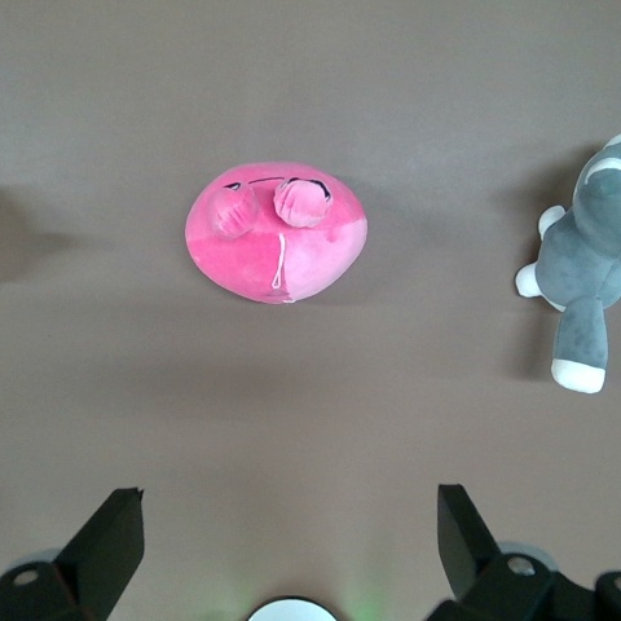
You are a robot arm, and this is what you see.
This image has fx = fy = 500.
In the image, to point at the pink toy seen at (276, 229), up or down for the end effector? Reply in plain English. Shift up, then it points at the pink toy seen at (276, 229).
Distance the end effector must still advance to draw level with the pink toy seen at (276, 229)? Reply in plain English. About 31.0 centimetres.
What's the horizontal offset of the pink toy seen at (276, 229) from the tool tip in this view? Reply in plain English. 3.0 centimetres to the left, more or less.
